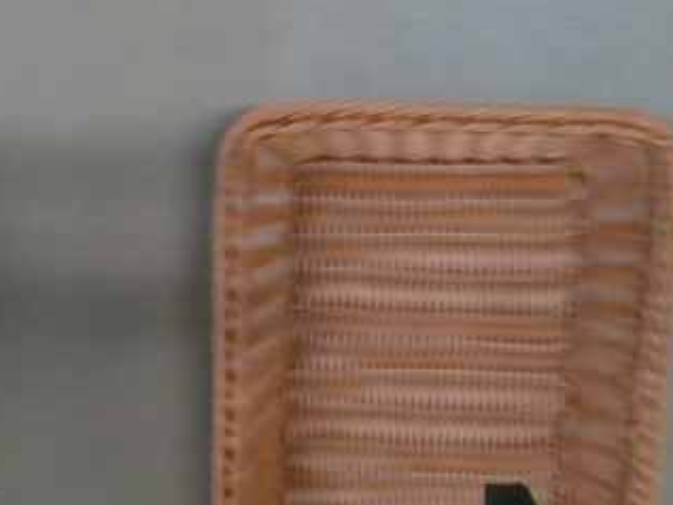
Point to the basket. <251, 370>
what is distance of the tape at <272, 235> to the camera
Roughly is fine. not in view
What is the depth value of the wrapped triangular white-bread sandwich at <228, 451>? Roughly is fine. no wrapped triangular white-bread sandwich in this image
